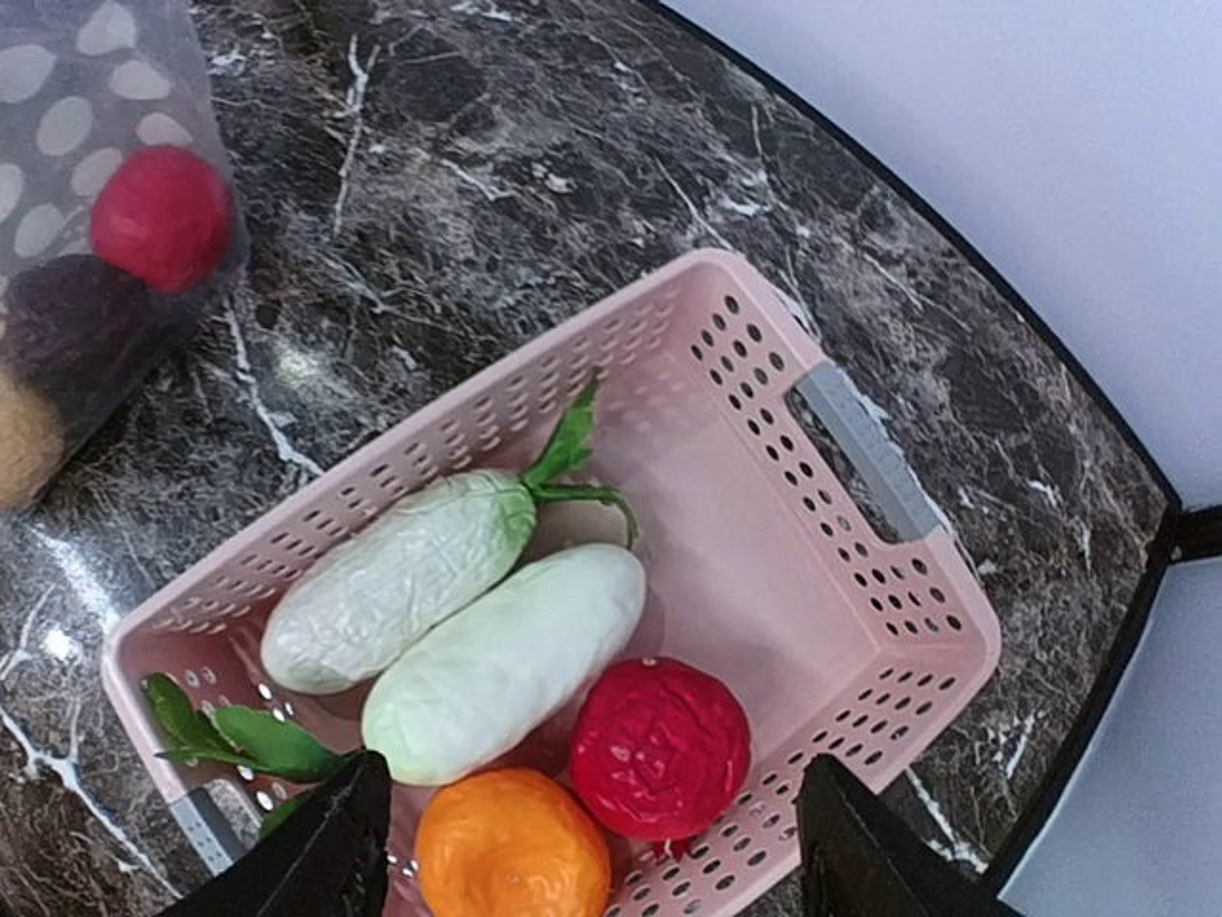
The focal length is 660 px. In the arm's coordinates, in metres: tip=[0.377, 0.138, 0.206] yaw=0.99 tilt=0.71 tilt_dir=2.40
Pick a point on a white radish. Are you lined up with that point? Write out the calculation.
White radish: pixel (464, 696)
Going straight down, the gripper lands at: (546, 697)
Offset right in the picture ~ -0.029 m
Offset up in the picture ~ 0.001 m
Picture right, in the arm's axes = (cos(yaw), sin(yaw)) = (cos(0.99), sin(0.99)) = (0.549, 0.836)
Picture up, in the arm's axes = (-sin(yaw), cos(yaw)) = (-0.836, 0.549)
Move = offset right * picture right + offset up * picture up = -0.029 * (0.549, 0.836) + 0.001 * (-0.836, 0.549) = (-0.017, -0.024) m
Target = tip + move = (0.377, 0.138) + (-0.017, -0.024) = (0.360, 0.114) m
Distance to move = sqrt((-0.017)**2 + (-0.024)**2) = 0.029 m
Lined up (within 0.02 m)? 0.029 >= 0.02, so no
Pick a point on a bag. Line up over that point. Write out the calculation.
Bag: pixel (121, 220)
Going straight down, the gripper lands at: (546, 697)
Offset right in the picture ~ -0.175 m
Offset up in the picture ~ 0.169 m
Picture right, in the arm's axes = (cos(yaw), sin(yaw)) = (cos(0.99), sin(0.99)) = (0.549, 0.836)
Picture up, in the arm's axes = (-sin(yaw), cos(yaw)) = (-0.836, 0.549)
Move = offset right * picture right + offset up * picture up = -0.175 * (0.549, 0.836) + 0.169 * (-0.836, 0.549) = (-0.237, -0.054) m
Target = tip + move = (0.377, 0.138) + (-0.237, -0.054) = (0.140, 0.084) m
Distance to move = sqrt((-0.237)**2 + (-0.054)**2) = 0.243 m
Lined up already (within 0.02 m)? 0.243 >= 0.02, so no
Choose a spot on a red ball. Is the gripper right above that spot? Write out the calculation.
Red ball: pixel (163, 214)
Going straight down, the gripper lands at: (546, 697)
Offset right in the picture ~ -0.164 m
Offset up in the picture ~ 0.179 m
Picture right, in the arm's axes = (cos(yaw), sin(yaw)) = (cos(0.99), sin(0.99)) = (0.549, 0.836)
Picture up, in the arm's axes = (-sin(yaw), cos(yaw)) = (-0.836, 0.549)
Move = offset right * picture right + offset up * picture up = -0.164 * (0.549, 0.836) + 0.179 * (-0.836, 0.549) = (-0.240, -0.039) m
Target = tip + move = (0.377, 0.138) + (-0.240, -0.039) = (0.137, 0.099) m
Distance to move = sqrt((-0.240)**2 + (-0.039)**2) = 0.243 m
Lined up (within 0.02 m)? 0.243 >= 0.02, so no
